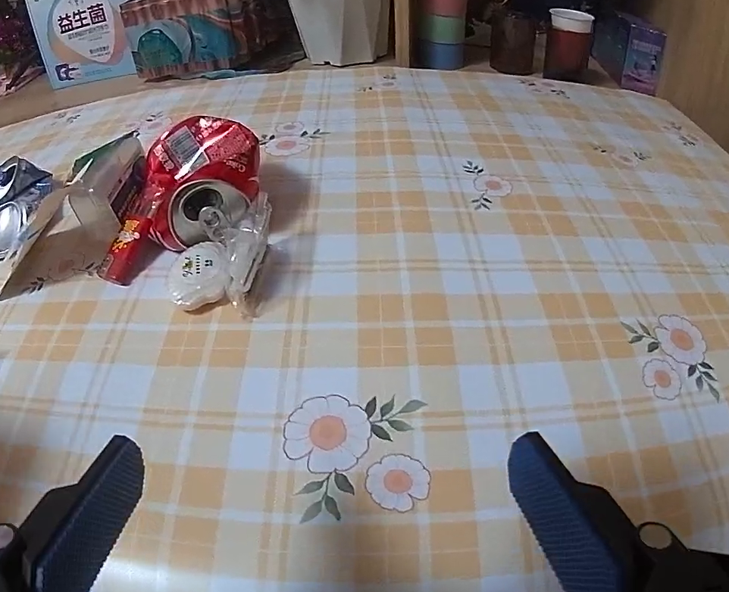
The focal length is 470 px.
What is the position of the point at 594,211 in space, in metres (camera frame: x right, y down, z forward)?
(0.176, -0.065, 0.322)

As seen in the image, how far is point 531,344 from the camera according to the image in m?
0.234

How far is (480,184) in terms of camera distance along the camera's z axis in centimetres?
34.2

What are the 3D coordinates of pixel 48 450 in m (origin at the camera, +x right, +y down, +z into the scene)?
(-0.158, 0.077, 0.186)

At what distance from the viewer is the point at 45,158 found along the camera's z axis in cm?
42.3

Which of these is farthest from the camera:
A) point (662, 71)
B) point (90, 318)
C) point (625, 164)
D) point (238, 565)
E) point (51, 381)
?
point (662, 71)

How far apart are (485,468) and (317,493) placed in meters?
0.072

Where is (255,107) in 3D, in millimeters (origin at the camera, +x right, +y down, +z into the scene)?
(-112, -200, 456)

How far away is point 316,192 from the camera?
33.4 cm

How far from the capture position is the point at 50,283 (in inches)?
10.75

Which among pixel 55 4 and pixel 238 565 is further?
pixel 55 4

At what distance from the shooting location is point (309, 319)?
9.76 inches

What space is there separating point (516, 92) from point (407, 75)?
0.132 meters

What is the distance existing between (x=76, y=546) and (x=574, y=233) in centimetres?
32.3

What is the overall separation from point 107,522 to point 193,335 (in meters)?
0.164

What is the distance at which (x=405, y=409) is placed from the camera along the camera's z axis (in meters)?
0.209

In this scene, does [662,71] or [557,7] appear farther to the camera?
[557,7]

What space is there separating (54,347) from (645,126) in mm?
607

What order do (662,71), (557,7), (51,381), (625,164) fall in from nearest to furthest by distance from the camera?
1. (51,381)
2. (625,164)
3. (662,71)
4. (557,7)

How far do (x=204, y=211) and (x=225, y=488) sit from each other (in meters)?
0.163

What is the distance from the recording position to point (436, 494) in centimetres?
17.9

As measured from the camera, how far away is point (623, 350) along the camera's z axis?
0.230 metres

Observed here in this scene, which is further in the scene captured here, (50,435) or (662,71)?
(662,71)
